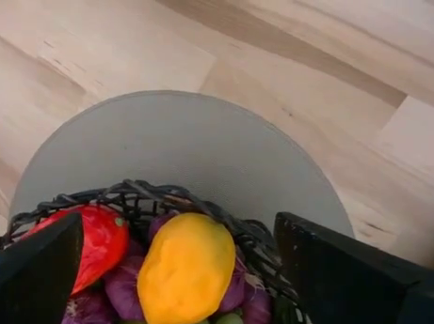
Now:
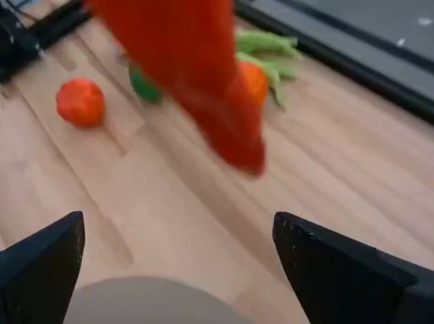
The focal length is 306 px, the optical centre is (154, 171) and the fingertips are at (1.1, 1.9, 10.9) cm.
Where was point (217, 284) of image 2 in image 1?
[179, 77]
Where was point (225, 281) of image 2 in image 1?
[186, 70]
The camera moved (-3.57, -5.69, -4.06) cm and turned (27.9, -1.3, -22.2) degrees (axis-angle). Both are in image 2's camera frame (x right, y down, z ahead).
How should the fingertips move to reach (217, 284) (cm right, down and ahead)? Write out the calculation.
Match in image 1: (179, 77)
Lens distortion: small
Corrected for the turn = (179, 77) rotated by (-27.9, 1.3, 22.2) degrees = (190, 243)
Shift in y = 243 - 284 = -41 px
Pixels from centre = 243 - 171 = 72 px
Depth = (focal length × move down - pixels from centre × move ahead) / shift = (306 × (-5.69) - 72 × (-4.06)) / (-41) = (-1741.14 - (-292.32)) / (-41) = -1448.82 / (-41) = 35.3 cm
Right of the camera = (x - centre x) × depth / focal length = (217 - 154) × 35.3 / 306 = 7.3 cm
Down from the camera = (y - centre y) × depth / focal length = (284 - 171) × 35.3 / 306 = 13.0 cm
From the fingertips = (right, down, depth) - fingertips = (7.3, 13.0, 35.3) - (1.1, 1.9, 10.9) = (6.2, 11.1, 24.4) cm
Is that point where the fingertips would close? no
